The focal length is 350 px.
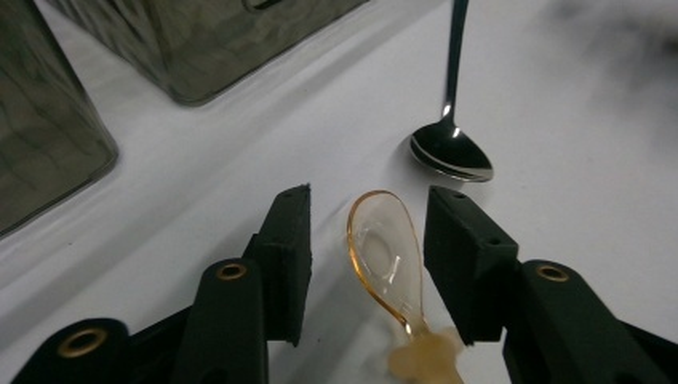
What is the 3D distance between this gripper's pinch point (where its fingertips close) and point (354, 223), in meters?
0.023

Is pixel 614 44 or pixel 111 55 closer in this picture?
pixel 111 55

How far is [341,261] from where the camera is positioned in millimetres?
126

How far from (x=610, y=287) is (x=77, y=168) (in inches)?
8.05

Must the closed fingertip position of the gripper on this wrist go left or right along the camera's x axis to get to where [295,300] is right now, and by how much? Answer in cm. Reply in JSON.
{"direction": "left", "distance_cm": 2.0}

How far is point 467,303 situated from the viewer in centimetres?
7.4

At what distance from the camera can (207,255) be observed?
0.119m

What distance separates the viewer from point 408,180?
149mm

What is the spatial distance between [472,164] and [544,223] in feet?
0.144

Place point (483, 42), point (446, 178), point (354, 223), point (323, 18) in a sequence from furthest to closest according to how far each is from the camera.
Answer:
point (483, 42) > point (323, 18) > point (446, 178) > point (354, 223)

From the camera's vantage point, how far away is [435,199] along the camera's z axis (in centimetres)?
8.9

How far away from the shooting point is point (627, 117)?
200 millimetres

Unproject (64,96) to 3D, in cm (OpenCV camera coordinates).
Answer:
(-7.7, -2.7, 9.7)

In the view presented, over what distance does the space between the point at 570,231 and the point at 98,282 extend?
18.2 cm

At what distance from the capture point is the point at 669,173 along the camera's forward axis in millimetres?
181

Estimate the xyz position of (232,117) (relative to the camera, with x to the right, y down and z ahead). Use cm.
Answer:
(-4.6, -3.2, 15.1)

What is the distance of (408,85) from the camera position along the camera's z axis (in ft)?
0.594

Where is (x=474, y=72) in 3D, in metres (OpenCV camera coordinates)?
(0.078, -0.067, 0.197)

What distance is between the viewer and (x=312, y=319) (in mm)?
114

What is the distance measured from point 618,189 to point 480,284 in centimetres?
14.7

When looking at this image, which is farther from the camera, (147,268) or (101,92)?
(101,92)

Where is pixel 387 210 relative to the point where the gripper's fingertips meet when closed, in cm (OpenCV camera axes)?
(1.0, 0.1, 2.8)

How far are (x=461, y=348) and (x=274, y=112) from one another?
120 millimetres

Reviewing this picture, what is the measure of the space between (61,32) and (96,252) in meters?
0.114

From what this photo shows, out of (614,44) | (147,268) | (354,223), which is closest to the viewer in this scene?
(147,268)

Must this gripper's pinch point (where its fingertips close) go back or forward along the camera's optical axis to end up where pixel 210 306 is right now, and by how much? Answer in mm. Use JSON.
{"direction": "back", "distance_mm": 54}

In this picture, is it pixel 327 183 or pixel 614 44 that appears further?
pixel 614 44
